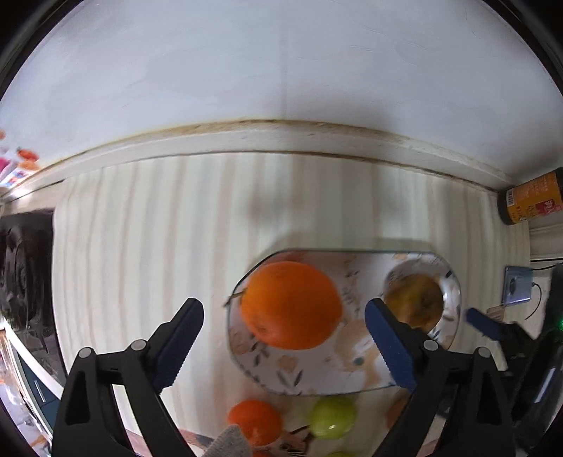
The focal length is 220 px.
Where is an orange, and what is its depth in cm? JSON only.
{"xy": [291, 305], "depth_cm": 14.6}
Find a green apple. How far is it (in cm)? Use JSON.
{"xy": [333, 417], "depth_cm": 16.8}
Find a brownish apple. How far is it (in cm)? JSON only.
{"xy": [414, 303], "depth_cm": 16.3}
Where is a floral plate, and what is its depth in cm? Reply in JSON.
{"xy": [352, 366], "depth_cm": 20.6}
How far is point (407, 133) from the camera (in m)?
0.191
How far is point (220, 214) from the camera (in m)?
0.235
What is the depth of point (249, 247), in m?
0.231
